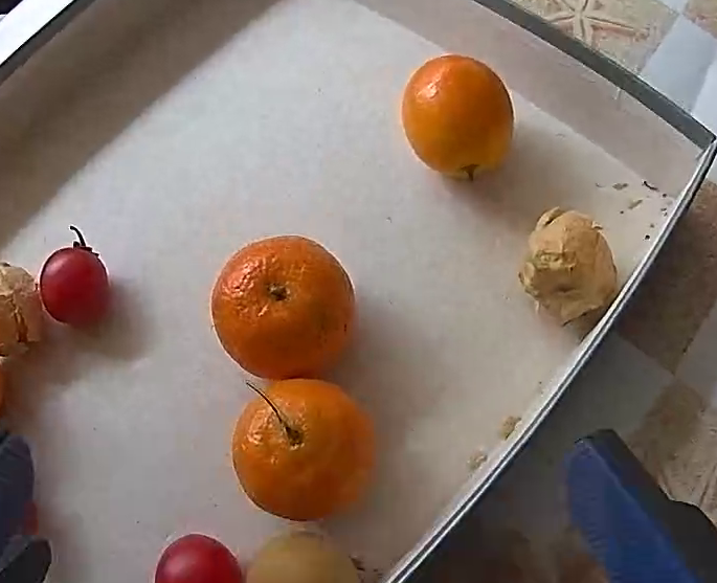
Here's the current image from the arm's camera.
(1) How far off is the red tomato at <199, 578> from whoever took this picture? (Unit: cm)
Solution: About 14.6 cm
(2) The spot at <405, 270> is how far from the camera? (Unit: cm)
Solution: About 19.2 cm
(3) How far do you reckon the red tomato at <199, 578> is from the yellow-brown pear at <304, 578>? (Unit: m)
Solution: About 0.027 m
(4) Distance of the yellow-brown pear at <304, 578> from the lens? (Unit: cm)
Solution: About 14.3 cm
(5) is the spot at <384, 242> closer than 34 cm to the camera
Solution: Yes
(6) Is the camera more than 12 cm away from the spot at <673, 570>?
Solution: No
